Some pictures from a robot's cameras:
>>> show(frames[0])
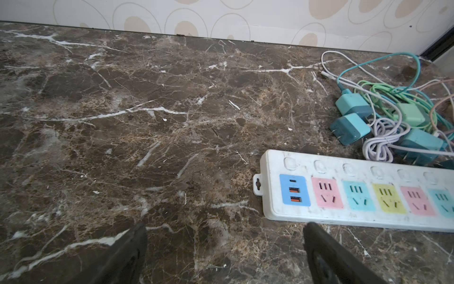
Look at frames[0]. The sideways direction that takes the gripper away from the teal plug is left.
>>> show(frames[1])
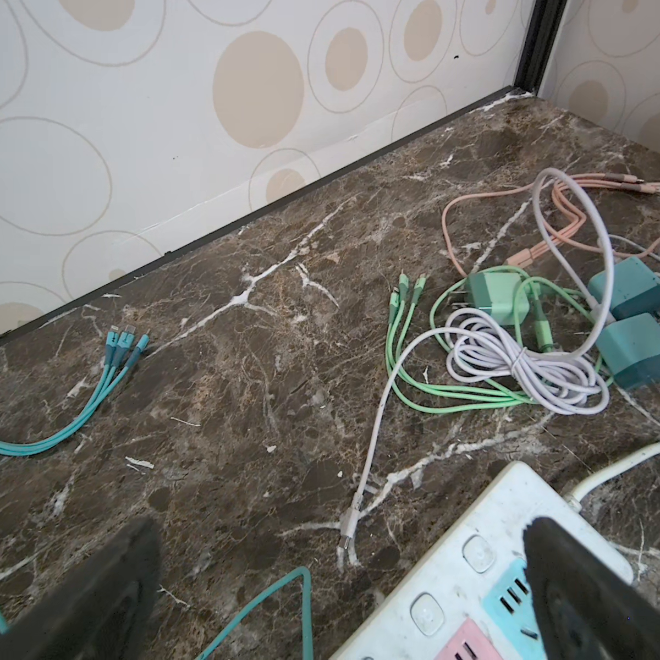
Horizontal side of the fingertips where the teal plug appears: right
